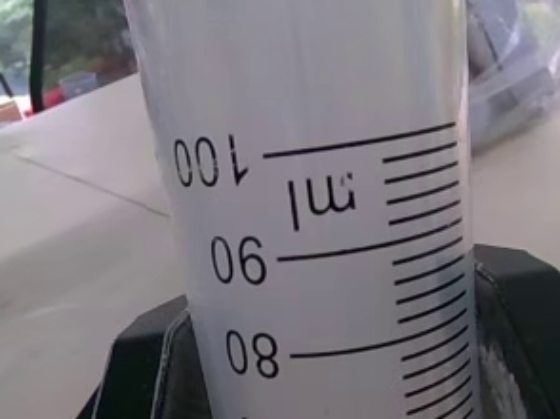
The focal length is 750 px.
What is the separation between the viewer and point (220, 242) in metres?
0.07

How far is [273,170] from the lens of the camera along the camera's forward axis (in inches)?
2.78

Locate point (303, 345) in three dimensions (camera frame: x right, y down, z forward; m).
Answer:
(0.002, 0.013, 0.073)

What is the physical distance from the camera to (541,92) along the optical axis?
50.8 centimetres

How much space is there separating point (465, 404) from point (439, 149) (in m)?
0.03

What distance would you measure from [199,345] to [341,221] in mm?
23

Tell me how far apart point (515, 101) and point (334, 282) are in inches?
17.79

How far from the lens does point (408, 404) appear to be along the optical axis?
7.6 centimetres

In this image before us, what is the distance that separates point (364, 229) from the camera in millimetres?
71

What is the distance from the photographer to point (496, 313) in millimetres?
76

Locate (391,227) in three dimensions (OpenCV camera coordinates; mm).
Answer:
(11, 2, 72)

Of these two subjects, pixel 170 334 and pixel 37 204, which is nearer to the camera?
pixel 170 334

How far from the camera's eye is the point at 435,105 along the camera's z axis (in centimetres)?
7.4

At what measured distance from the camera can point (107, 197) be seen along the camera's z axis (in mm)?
512

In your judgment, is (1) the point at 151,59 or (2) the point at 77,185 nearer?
(1) the point at 151,59

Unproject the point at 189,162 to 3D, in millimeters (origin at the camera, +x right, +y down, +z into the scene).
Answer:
(-9, -5, 75)

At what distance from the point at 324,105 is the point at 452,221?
18 millimetres

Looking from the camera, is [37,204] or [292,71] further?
[37,204]

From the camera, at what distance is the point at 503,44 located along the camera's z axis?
19.02 inches
